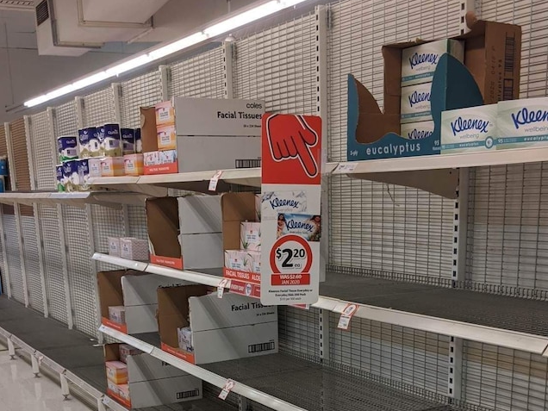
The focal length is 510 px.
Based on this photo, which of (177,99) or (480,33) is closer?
(480,33)

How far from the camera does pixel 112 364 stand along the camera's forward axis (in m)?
3.32

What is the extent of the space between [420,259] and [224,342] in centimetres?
113

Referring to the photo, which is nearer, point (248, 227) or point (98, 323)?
point (248, 227)

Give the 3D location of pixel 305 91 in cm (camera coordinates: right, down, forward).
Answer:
(16, -56, 250)

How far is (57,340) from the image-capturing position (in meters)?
4.68

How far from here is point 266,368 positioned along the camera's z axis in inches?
97.1

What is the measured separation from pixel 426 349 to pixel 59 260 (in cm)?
434

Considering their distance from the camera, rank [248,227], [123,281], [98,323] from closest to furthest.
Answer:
[248,227] < [123,281] < [98,323]

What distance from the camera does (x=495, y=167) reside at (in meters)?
1.75

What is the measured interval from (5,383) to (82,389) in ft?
3.85

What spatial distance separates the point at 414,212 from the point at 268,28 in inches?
51.6

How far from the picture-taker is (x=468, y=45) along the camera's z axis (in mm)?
1500

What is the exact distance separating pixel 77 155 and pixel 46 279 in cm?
249

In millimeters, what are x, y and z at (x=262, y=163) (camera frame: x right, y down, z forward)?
(-36, -132, 1592)

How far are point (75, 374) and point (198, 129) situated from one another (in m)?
2.31

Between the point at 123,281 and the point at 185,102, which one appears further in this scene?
the point at 123,281

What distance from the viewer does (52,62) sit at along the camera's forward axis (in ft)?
38.3

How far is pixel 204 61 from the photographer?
3.17 m

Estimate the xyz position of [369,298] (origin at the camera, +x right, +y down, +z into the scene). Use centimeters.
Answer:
(34, 33, 180)

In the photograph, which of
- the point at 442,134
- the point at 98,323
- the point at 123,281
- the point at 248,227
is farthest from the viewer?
the point at 98,323

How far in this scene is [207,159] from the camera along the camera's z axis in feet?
8.37

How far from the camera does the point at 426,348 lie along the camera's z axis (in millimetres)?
1986
